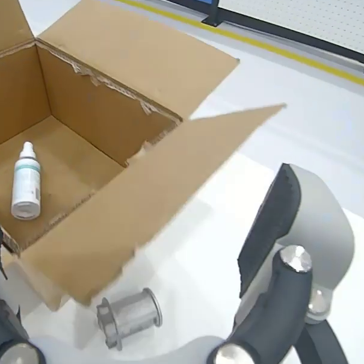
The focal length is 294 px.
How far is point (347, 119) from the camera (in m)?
1.58
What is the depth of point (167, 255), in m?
0.41
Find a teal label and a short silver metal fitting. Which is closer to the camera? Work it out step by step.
Teal label: pixel (26, 188), depth: about 40.5 cm
Short silver metal fitting: pixel (127, 318), depth: about 31.7 cm
Comparison: 31.7 < 40.5
Closer: short silver metal fitting
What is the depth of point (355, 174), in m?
1.33
